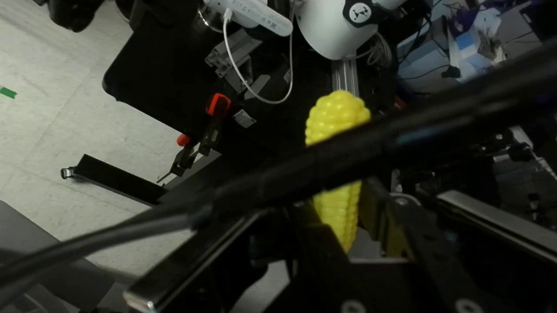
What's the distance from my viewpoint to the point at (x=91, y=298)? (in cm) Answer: 44.4 cm
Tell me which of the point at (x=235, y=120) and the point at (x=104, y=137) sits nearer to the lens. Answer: the point at (x=235, y=120)
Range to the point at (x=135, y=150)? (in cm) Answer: 118.7 cm
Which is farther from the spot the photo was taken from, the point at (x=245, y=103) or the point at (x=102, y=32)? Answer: the point at (x=102, y=32)
